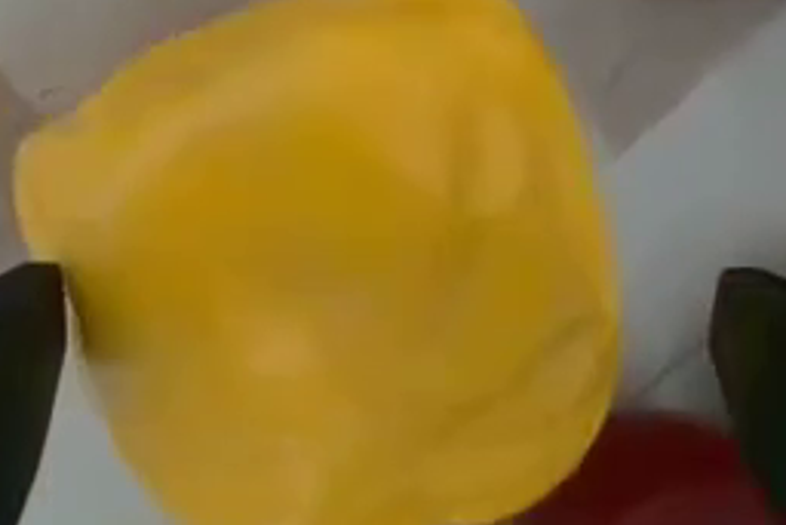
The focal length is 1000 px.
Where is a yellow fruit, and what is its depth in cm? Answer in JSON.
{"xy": [330, 271], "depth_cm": 10.7}
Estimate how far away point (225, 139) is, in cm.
10.5
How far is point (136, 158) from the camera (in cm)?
10.6
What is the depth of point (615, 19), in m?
0.18
